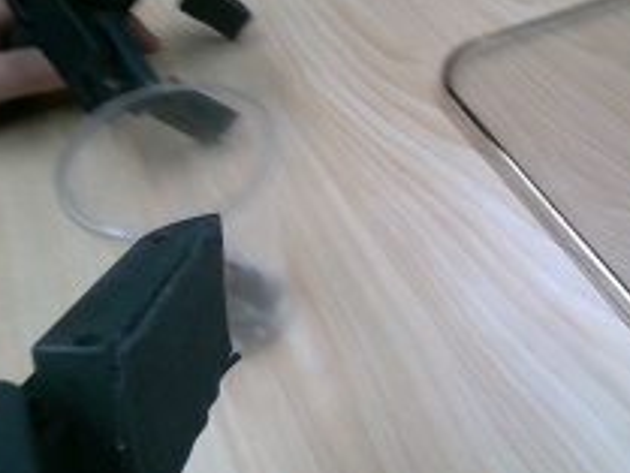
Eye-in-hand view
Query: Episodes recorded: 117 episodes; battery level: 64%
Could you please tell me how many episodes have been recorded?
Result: So far, 117 episodes have been recorded.
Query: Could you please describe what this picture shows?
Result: A clear, round-rimmed container stands on a pale wooden surface among dark gripper parts, with a metal-rimmed object at the right.
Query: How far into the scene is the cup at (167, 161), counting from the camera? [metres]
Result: 0.344 meters
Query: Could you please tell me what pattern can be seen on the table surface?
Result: The surface has a streaky wood-grain pattern.
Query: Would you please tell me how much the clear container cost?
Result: I'm afraid the photo can't tell us what the container cost.
